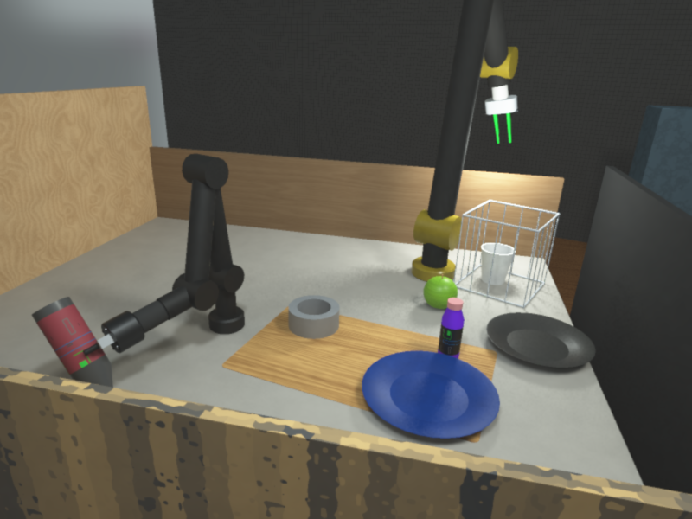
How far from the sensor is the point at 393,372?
913 mm

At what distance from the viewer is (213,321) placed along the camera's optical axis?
1.02 metres

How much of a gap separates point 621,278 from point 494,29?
75.4 centimetres

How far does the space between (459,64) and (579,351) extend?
2.421ft

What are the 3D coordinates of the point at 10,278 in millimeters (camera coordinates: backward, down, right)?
(-1191, 47, -840)

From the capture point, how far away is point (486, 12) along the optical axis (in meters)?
1.16

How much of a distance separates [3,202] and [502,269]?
127.4cm

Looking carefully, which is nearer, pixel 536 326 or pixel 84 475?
pixel 84 475

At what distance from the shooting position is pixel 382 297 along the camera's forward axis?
1228 millimetres

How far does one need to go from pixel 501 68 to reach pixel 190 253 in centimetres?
116.3

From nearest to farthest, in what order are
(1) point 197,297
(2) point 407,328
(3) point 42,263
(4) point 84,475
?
1. (4) point 84,475
2. (1) point 197,297
3. (2) point 407,328
4. (3) point 42,263

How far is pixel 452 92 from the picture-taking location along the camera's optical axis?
1210mm

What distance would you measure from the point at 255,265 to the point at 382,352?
1.803 ft

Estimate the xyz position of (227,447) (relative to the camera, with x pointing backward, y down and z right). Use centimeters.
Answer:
(-48.2, 19.1, -12.0)

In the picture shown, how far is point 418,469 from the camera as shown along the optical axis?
0.44 metres

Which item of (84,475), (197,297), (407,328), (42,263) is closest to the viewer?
(84,475)

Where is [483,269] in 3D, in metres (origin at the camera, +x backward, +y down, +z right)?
(-1.326, 0.028, 0.383)

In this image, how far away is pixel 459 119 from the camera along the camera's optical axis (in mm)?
1213

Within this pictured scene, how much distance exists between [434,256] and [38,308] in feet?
3.26

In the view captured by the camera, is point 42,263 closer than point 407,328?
No

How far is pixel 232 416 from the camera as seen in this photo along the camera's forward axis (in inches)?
18.86

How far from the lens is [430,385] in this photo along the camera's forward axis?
34.94 inches

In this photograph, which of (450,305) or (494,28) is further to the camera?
(494,28)
